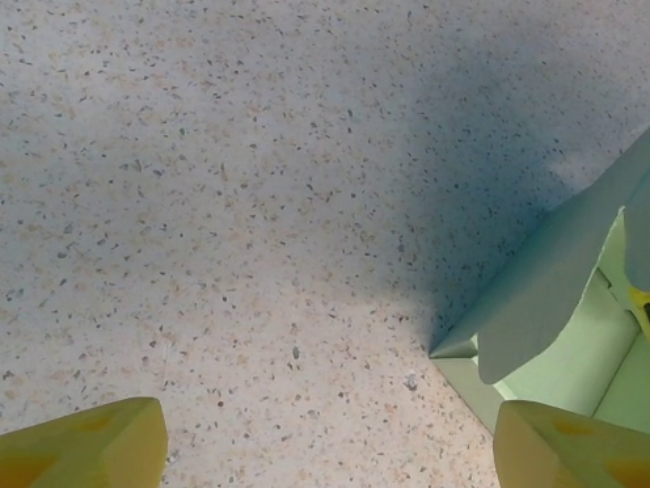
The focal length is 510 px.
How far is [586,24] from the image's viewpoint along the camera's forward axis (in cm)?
43.8

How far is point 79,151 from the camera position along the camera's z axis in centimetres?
22.6

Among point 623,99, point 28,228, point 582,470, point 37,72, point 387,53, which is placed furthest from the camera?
point 623,99

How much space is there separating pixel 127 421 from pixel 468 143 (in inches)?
11.62

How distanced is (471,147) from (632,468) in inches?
11.09

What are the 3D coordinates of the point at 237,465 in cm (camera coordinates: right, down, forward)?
(-3.7, 9.3, 21.4)

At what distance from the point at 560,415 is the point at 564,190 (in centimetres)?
31.0

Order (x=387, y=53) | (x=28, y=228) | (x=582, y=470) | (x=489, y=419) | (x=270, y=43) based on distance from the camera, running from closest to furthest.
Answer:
1. (x=582, y=470)
2. (x=28, y=228)
3. (x=489, y=419)
4. (x=270, y=43)
5. (x=387, y=53)

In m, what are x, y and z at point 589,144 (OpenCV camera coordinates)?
(0.201, -0.075, 0.385)

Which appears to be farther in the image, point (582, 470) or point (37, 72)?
point (37, 72)

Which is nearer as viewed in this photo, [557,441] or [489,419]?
[557,441]

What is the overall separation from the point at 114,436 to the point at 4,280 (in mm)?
157

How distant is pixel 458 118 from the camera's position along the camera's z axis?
33.3 cm

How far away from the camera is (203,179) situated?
0.808ft

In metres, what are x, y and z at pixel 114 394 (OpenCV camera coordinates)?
(-0.084, 0.060, 0.203)

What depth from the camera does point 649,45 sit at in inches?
18.64

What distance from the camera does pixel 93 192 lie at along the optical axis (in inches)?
8.78

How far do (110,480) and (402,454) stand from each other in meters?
0.198

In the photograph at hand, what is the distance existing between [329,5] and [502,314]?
0.218 meters

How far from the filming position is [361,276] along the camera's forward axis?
267mm

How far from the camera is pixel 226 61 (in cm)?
27.2

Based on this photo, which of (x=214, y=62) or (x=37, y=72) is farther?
(x=214, y=62)

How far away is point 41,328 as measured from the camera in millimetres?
199
